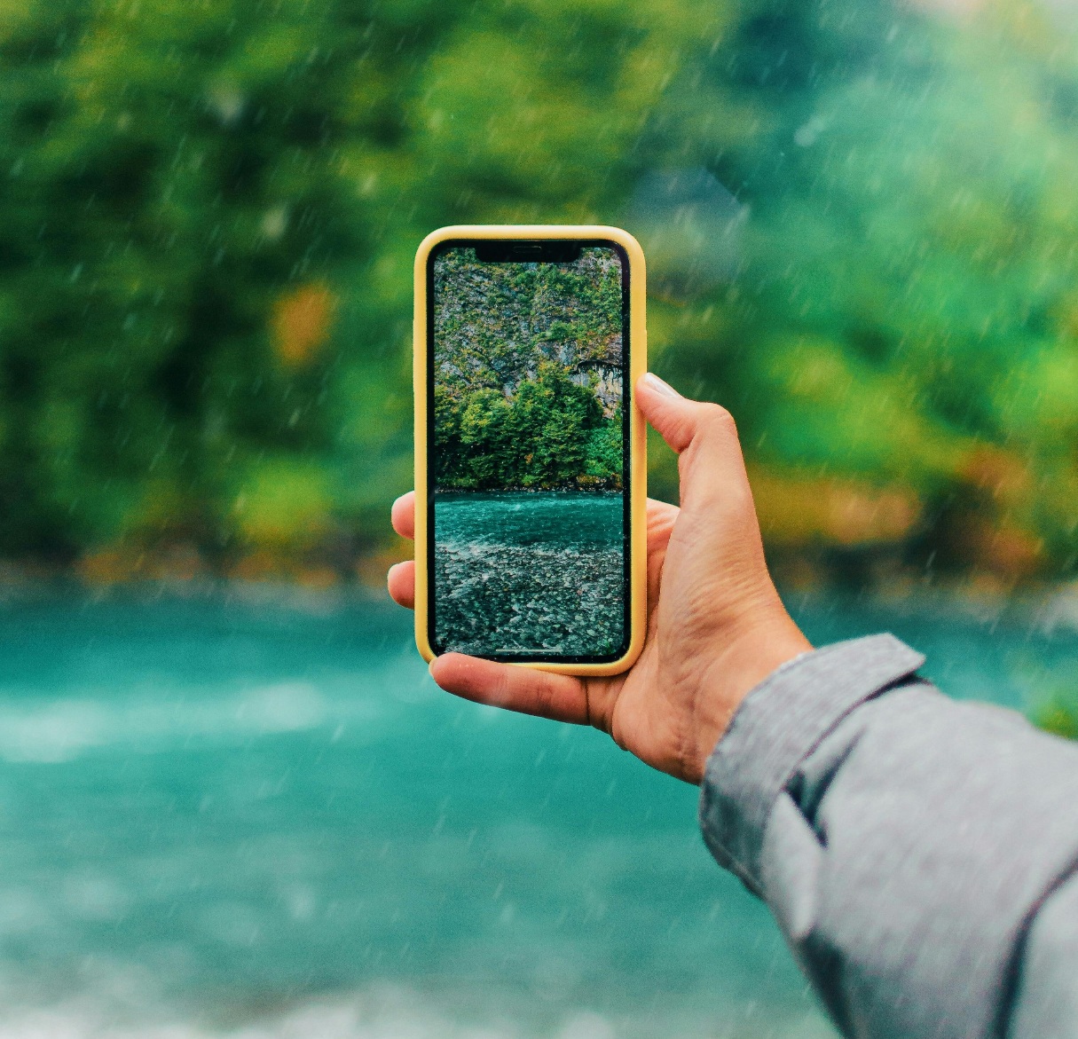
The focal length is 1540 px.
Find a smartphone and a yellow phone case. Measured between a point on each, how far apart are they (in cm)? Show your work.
Smartphone: pixel (531, 445), depth: about 53.1 cm
Yellow phone case: pixel (633, 428), depth: about 51.9 cm
Offset across the image: about 3.5 cm
Depth offset = 53.1 - 51.9 = 1.2 cm
Distance = sqrt(offset across the image^2 + depth offset^2) = sqrt(3.5^2 + 1.2^2) = 3.7 cm
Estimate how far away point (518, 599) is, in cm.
52.8
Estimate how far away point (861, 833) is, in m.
0.339
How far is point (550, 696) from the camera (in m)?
0.524
